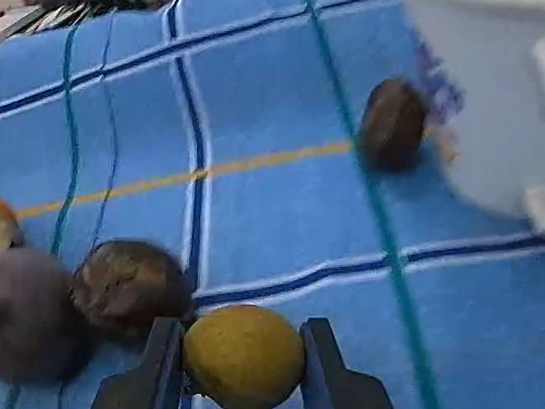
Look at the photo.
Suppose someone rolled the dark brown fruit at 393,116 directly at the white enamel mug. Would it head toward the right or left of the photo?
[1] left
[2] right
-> 2
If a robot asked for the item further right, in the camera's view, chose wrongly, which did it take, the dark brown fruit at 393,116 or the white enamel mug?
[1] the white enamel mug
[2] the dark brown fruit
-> 2
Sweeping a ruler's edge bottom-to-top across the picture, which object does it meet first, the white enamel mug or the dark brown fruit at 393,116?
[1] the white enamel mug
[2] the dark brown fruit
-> 2
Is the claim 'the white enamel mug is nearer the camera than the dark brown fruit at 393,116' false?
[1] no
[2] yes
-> 1
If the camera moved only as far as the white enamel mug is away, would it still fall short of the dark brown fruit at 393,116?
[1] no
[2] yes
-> 2
